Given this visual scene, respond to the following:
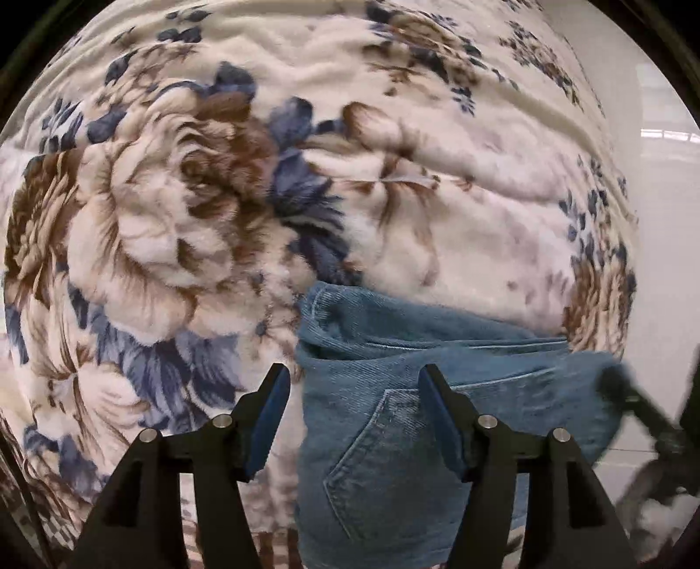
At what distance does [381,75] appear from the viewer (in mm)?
168

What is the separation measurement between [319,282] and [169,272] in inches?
3.87

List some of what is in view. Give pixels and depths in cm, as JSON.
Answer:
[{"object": "flowered blanket", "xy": [175, 210], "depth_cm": 13.6}]

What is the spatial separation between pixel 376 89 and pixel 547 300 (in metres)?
0.246

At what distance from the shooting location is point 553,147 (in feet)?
0.712

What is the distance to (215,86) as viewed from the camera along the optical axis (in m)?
0.137

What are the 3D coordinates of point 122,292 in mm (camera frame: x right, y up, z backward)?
(-152, 4, -130)

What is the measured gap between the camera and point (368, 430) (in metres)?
0.129

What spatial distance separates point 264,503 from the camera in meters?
0.165

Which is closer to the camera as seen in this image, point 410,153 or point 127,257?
point 127,257

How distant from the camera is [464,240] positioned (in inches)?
7.31

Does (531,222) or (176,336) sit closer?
(176,336)

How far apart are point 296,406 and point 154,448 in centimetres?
12.2

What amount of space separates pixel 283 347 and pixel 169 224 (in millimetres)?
109

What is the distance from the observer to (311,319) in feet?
0.498

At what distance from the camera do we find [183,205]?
0.450 feet

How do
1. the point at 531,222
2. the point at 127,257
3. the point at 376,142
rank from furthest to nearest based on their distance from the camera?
1. the point at 531,222
2. the point at 376,142
3. the point at 127,257

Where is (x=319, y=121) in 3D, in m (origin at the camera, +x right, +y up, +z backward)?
(-0.022, 0.126, -0.162)
